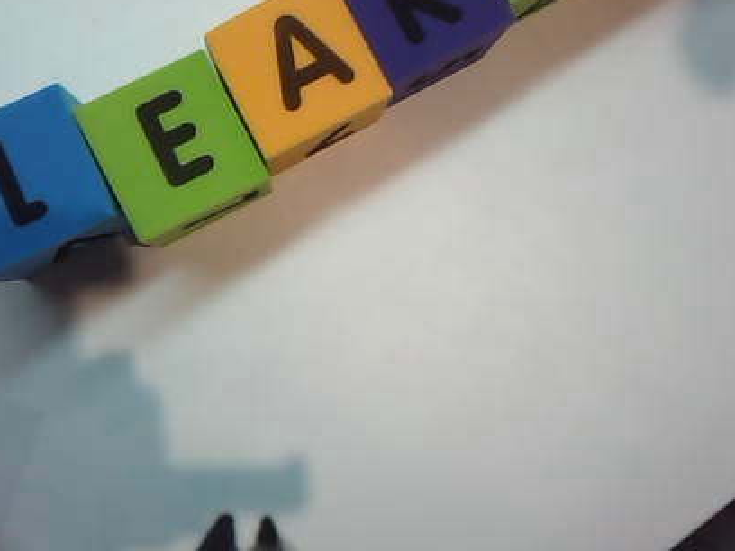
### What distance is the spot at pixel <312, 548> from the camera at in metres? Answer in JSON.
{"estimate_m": 0.327}

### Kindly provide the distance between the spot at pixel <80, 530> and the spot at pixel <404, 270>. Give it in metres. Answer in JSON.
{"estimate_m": 0.161}

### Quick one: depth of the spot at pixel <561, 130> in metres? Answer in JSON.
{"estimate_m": 0.337}

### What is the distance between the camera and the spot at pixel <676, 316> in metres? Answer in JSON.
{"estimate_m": 0.342}

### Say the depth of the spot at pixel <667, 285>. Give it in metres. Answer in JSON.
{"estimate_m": 0.341}

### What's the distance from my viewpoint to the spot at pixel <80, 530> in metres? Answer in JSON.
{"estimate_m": 0.317}

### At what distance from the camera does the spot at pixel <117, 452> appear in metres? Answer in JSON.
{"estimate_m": 0.319}

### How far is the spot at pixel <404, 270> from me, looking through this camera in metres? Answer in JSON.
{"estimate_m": 0.330}

